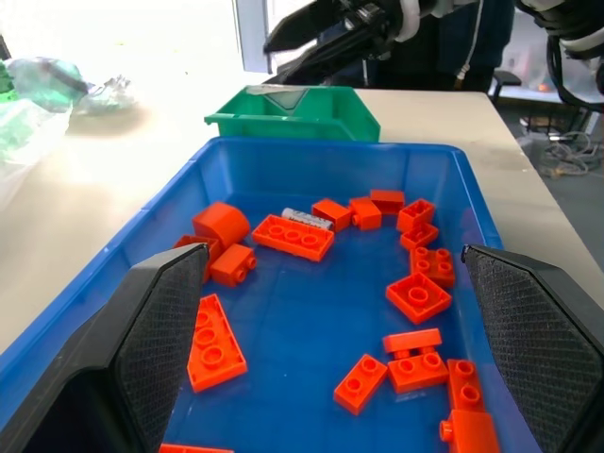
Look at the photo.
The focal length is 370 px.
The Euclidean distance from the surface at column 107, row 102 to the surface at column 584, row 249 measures 66.1 centimeters.
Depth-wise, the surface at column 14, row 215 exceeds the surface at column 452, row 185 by 7.5 centimeters.
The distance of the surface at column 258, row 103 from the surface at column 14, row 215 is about 29.6 centimeters.
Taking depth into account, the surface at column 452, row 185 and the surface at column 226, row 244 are 19.0 centimeters apart.
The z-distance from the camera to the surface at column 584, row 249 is 31.2 centimeters.
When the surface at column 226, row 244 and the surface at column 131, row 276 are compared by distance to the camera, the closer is the surface at column 131, row 276.
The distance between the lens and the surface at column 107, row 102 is 59.7 centimeters.
